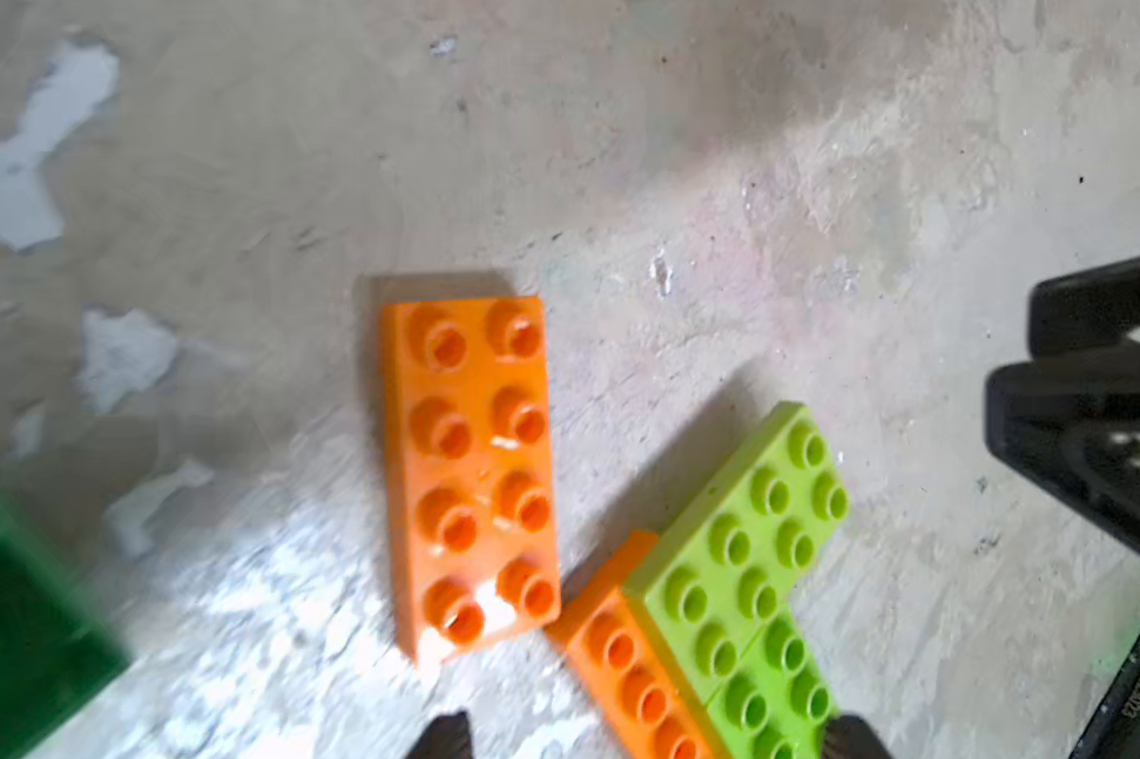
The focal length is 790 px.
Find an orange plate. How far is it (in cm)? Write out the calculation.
Location: (465, 351)
Opposite edges: (387, 485), (552, 476)
Size in the image = √((552 - 387)² + (485 - 476)²) = 165 px
Actual size ≈ 3.2 cm
Depth = focal length · actual size / size in the image = 790 · 3.2 / 165 = 15.3 cm
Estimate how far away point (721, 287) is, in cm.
20.8
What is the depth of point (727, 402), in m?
0.21
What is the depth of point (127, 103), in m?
0.13
